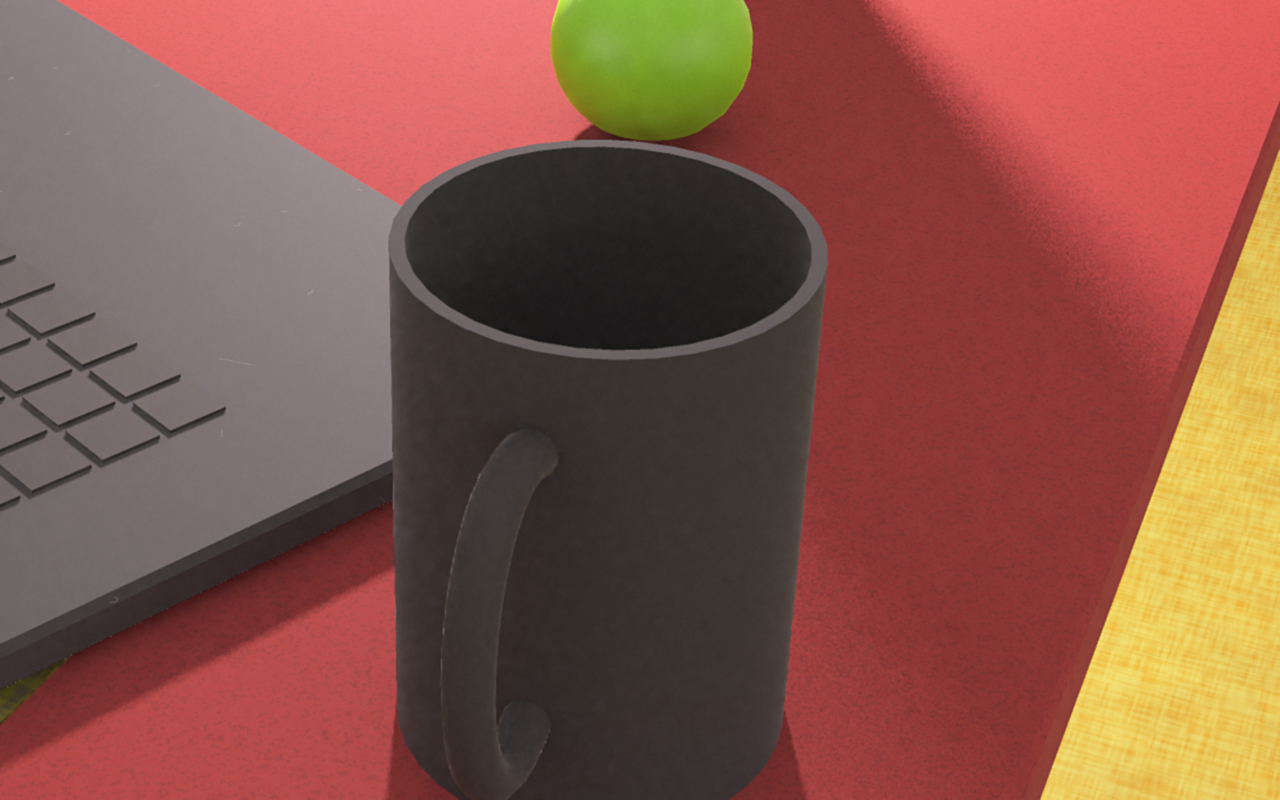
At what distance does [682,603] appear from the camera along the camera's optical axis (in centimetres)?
45.9

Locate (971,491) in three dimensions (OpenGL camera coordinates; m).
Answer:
(0.082, -0.023, -0.594)

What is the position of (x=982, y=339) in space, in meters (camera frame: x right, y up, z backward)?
(0.093, 0.016, -0.654)

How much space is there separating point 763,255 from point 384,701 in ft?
0.42

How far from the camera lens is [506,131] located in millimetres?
744

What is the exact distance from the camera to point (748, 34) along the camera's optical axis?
0.72 m

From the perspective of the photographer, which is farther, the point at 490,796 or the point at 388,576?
the point at 388,576

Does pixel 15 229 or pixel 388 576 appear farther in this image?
pixel 15 229

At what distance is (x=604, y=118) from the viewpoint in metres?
0.72

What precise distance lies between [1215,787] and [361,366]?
3.074 ft

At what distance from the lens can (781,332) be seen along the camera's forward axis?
43.9cm

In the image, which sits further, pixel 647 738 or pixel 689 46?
pixel 689 46

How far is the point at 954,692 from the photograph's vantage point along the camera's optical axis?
530 mm

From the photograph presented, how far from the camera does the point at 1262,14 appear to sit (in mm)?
841

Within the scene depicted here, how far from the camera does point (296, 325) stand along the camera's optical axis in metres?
0.62

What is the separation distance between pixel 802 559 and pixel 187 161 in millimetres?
234

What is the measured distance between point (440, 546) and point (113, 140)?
0.28m
